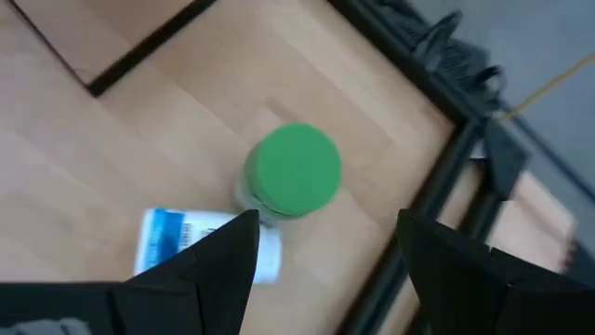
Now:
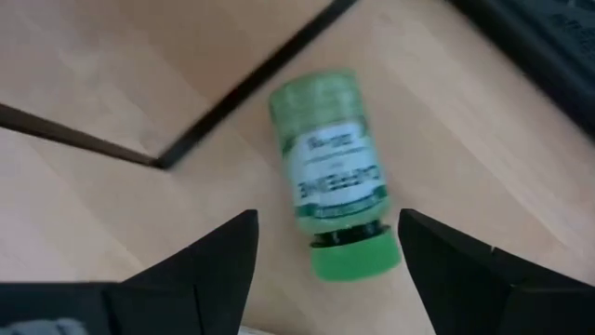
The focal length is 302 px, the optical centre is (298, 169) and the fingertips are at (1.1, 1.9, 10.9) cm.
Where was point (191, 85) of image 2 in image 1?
[112, 29]
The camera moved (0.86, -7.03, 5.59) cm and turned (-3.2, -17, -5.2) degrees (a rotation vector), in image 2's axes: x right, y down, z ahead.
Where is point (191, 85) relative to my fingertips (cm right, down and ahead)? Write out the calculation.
Match in image 1: (112, 29)
Lens distortion: small
Without the rotation = (112, 29) rotated by (3.2, 17, 5.2) degrees = (228, 15)
Parallax in y = 15 - 85 = -70 px
Pixels from centre = 15 - 169 = -154 px
Depth = (focal length * move down - pixels from centre * move ahead) / parallax = (302 * (-7.03) - (-154) * 5.59) / (-70) = (-2123.06 - (-860.86)) / (-70) = -1262.2 / (-70) = 18.0 cm
Right of the camera = (x - centre x) * depth / focal length = (191 - 298) * 18.0 / 302 = -6.4 cm
Down from the camera = (y - centre y) * depth / focal length = (85 - 169) * 18.0 / 302 = -5.0 cm
Offset = (right, down, depth) - fingertips = (-6.4, -5.0, 18.0) - (1.1, 1.9, 10.9) = (-7.5, -6.9, 7.1) cm
Is that point where the fingertips would close? no
